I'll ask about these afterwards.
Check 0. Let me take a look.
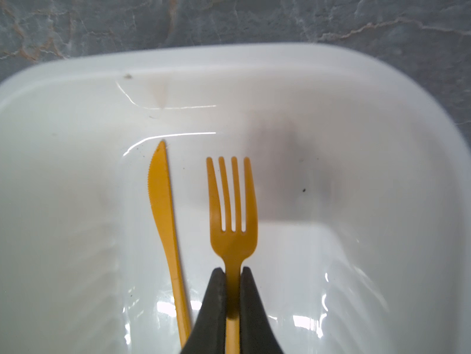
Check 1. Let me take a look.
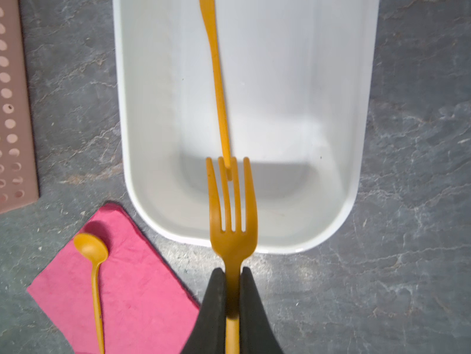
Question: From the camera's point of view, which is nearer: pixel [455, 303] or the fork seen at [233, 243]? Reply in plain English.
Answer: Of pixel [455, 303] and the fork seen at [233, 243], the lower depth value goes to the fork seen at [233, 243].

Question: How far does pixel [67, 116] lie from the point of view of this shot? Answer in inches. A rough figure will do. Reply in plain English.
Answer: From the viewpoint of this photo, pixel [67, 116] is 9 in away.

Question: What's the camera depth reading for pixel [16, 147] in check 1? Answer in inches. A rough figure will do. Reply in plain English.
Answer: Relative to the camera, pixel [16, 147] in check 1 sits at a depth of 9 in.

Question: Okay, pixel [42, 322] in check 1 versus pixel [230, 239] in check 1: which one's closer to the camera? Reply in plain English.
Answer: Of the two, pixel [42, 322] in check 1 and pixel [230, 239] in check 1, the one nearest the camera is pixel [230, 239] in check 1.

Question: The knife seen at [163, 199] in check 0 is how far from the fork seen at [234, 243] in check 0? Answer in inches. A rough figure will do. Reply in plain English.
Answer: Straight-line distance, the fork seen at [234, 243] in check 0 to the knife seen at [163, 199] in check 0: 2 in.

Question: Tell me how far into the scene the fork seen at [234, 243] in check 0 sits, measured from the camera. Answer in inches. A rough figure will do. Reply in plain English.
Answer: The camera sees the fork seen at [234, 243] in check 0 at a depth of 4 in.

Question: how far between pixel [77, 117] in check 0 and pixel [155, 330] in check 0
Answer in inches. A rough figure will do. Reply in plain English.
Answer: The segment joining pixel [77, 117] in check 0 and pixel [155, 330] in check 0 has a length of 5 in.

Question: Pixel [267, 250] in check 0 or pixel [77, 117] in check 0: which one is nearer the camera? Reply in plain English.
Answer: Of pixel [267, 250] in check 0 and pixel [77, 117] in check 0, the lower depth value goes to pixel [77, 117] in check 0.

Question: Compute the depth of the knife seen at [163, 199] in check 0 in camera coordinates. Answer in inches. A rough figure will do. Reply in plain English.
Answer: The distance from the camera to the knife seen at [163, 199] in check 0 is 5 in.

